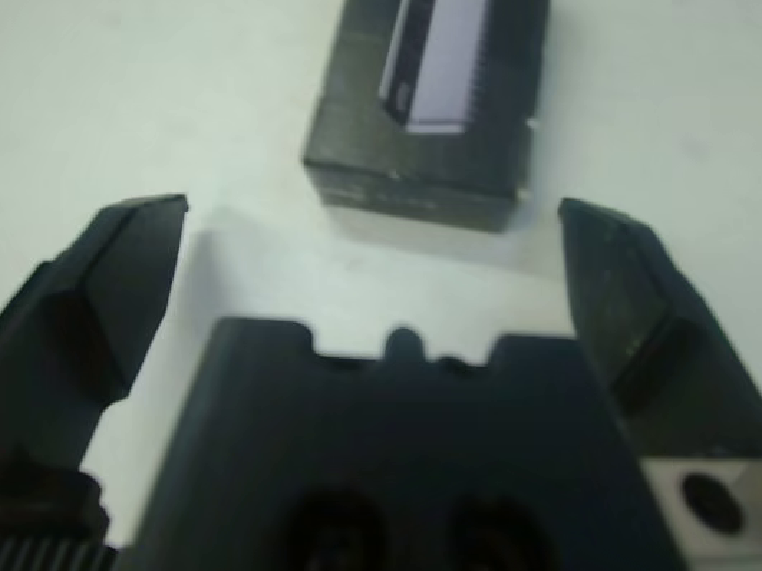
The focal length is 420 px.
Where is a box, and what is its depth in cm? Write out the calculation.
Position in the image: (375, 157)
Endpoints: (336, 40), (541, 70)
Size in the image = sqrt((541 - 336)^2 + (70 - 40)^2) = 207 px
Actual size: about 6.0 cm
Depth = focal length * actual size / size in the image = 420 * 6.0 / 207 = 12.2 cm
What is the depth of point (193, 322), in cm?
12.3
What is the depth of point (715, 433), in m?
0.060
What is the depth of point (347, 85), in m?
0.120
